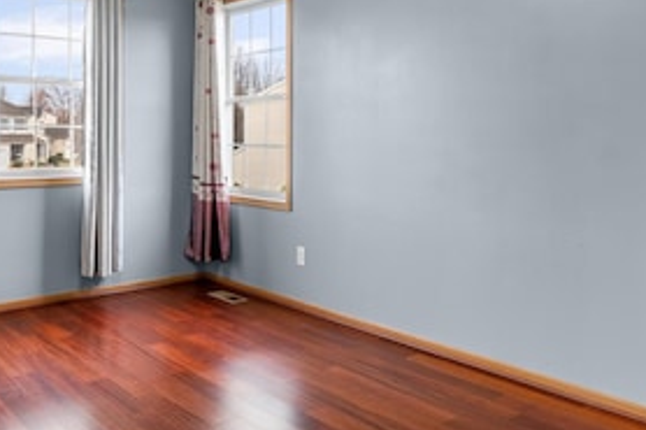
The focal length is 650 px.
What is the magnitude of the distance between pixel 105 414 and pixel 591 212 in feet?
7.26

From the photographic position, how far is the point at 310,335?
3889 millimetres

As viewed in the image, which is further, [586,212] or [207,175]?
[207,175]

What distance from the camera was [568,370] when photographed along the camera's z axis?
305 centimetres

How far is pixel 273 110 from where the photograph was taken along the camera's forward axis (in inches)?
180

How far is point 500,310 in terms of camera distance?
3272mm

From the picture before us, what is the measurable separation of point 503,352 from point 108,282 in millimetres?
2780

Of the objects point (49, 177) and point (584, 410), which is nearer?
point (584, 410)

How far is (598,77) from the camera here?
2.80 m

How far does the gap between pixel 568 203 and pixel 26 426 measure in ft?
7.99

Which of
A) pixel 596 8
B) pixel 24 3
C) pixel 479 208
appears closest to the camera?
pixel 596 8

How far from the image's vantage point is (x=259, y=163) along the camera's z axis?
15.6 ft

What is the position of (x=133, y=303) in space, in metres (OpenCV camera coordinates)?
(-1.28, 0.57, 4.51)

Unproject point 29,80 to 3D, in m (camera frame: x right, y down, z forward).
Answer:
(-1.96, -0.91, 4.24)

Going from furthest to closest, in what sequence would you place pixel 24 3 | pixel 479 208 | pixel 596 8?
1. pixel 24 3
2. pixel 479 208
3. pixel 596 8

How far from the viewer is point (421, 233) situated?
359 cm

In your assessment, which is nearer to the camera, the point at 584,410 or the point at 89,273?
the point at 584,410

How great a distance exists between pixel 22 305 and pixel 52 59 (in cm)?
165

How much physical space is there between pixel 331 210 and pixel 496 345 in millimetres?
1302

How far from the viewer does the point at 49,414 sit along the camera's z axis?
2772 mm

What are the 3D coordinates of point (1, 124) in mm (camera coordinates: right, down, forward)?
(-2102, -603, 4172)

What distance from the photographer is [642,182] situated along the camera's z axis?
8.97 ft

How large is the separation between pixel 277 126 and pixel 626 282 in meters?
2.51
